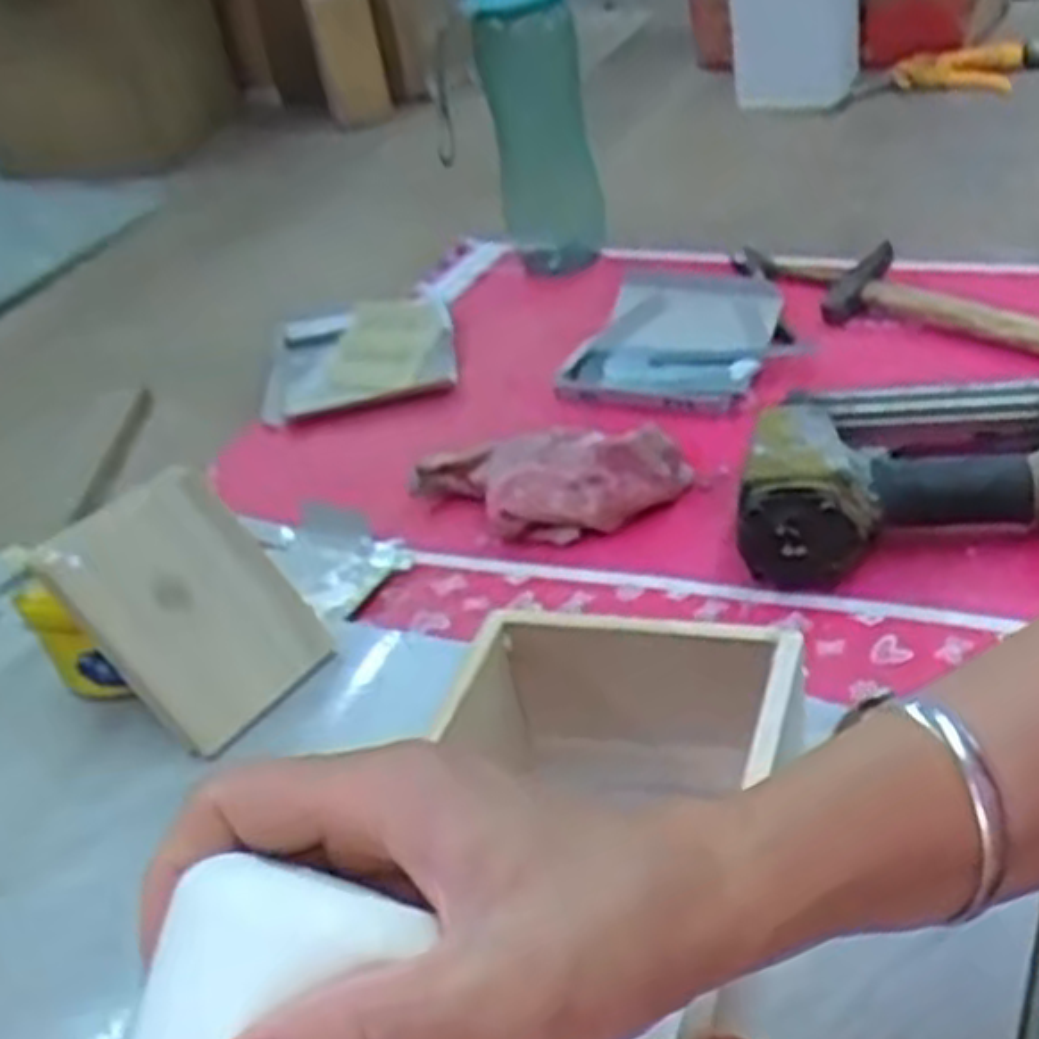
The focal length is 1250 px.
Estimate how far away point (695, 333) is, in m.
0.858
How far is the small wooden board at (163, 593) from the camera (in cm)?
59.0
